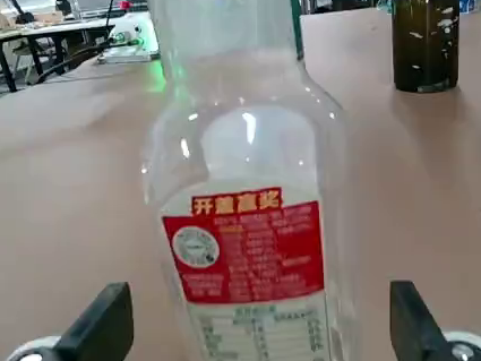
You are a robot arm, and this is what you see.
1. move needed by the fingertips to reach the drink @ (243, 166), gripper frame
left 0.1 inches; up 2.0 inches; back 1.7 inches
